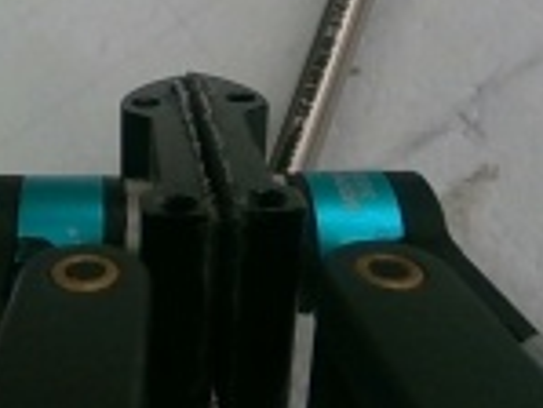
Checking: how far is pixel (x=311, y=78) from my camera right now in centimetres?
About 12.1 centimeters.
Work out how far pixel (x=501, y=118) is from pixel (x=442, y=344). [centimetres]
It's about 6.6 centimeters.
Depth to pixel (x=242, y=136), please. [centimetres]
About 8.3 centimeters from the camera.
